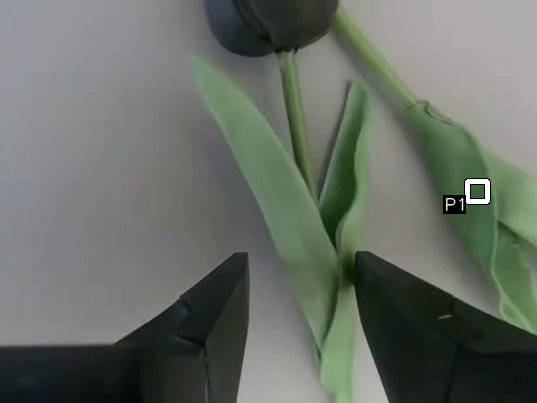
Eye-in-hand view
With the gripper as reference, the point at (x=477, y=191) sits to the right.
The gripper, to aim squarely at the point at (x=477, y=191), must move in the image up.
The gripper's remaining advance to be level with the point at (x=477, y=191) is 7 millimeters.
